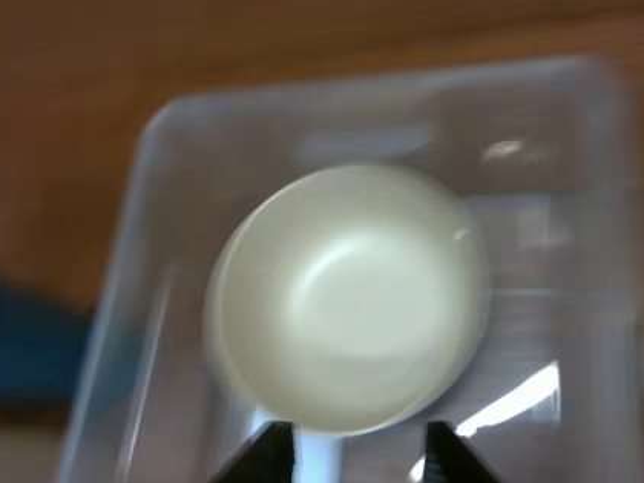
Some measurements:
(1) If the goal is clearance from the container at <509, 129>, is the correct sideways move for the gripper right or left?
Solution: left
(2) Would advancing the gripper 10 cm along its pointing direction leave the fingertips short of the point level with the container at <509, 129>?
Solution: yep
